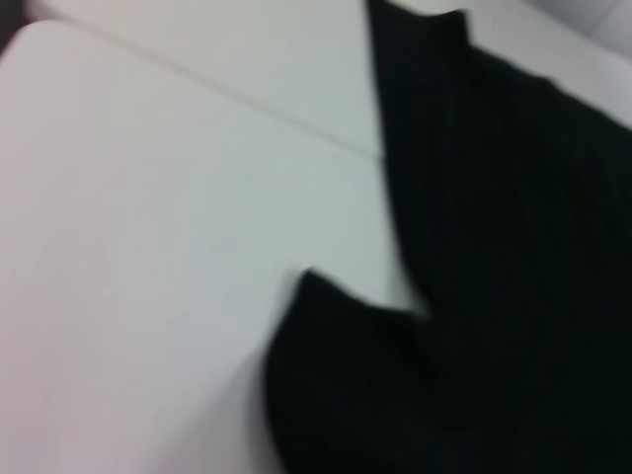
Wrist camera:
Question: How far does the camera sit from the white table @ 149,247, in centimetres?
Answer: 27.9 centimetres.

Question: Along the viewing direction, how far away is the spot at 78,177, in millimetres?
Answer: 284 millimetres.

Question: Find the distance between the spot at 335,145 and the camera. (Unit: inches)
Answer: 16.2 inches.

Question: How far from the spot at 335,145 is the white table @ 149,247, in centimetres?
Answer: 17.4 centimetres.

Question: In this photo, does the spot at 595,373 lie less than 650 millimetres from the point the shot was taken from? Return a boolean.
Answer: True

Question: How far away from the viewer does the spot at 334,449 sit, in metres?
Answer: 0.257 metres.

